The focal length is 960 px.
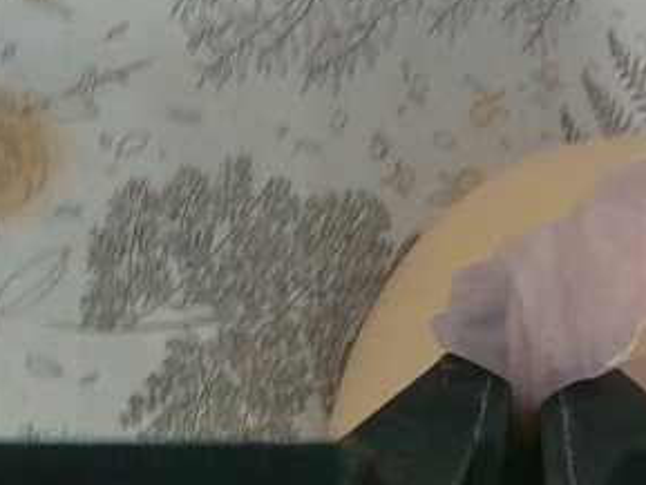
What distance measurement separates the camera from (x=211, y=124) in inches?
10.38

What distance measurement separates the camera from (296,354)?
11.20 inches

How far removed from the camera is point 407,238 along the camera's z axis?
29.9 centimetres

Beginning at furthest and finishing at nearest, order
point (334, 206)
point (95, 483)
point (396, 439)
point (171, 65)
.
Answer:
1. point (334, 206)
2. point (171, 65)
3. point (396, 439)
4. point (95, 483)

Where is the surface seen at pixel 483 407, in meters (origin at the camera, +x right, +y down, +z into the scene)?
(0.016, 0.016, 0.094)

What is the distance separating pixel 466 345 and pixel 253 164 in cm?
16.4

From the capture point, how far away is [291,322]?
283mm

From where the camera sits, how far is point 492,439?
0.282 ft

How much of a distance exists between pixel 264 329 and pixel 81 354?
48 millimetres

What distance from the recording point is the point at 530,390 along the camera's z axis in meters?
0.101

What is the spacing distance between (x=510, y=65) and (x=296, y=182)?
0.285ft

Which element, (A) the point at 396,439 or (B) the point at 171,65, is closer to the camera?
(A) the point at 396,439

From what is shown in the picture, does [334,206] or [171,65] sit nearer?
[171,65]

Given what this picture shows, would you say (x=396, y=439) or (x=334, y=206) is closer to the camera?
(x=396, y=439)

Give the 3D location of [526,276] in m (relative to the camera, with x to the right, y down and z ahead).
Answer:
(0.026, 0.004, 0.119)

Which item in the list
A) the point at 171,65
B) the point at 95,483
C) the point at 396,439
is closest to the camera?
the point at 95,483

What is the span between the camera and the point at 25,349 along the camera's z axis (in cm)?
24.8

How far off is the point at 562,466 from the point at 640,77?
0.297 m

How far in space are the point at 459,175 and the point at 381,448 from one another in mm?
228

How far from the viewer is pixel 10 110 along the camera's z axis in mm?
239

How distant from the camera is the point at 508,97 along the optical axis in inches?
12.35

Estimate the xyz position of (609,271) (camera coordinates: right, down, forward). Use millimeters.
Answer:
(36, 4, 119)

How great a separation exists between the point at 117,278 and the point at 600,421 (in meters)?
0.185
